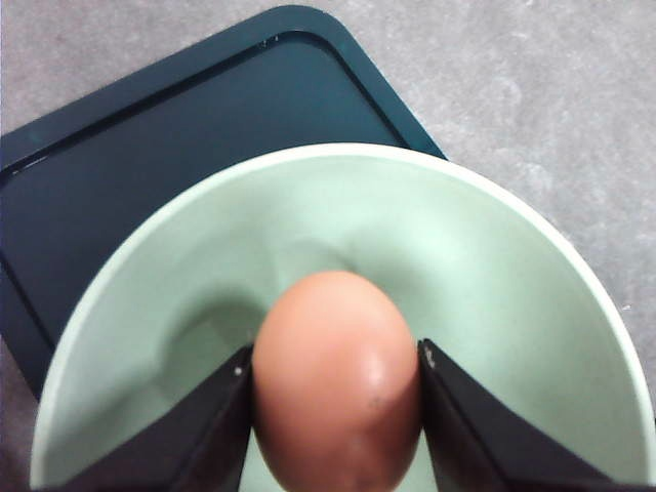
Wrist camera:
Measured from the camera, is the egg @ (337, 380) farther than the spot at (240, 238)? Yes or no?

no

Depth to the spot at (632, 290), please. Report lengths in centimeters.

I'd say 18.7 centimeters.

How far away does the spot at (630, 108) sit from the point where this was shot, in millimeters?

It's about 212 millimeters away.

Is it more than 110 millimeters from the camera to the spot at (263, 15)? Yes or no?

yes

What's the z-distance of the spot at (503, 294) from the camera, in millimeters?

138 millimeters, roughly.

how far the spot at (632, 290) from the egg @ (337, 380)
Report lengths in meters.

About 0.147 meters apart.

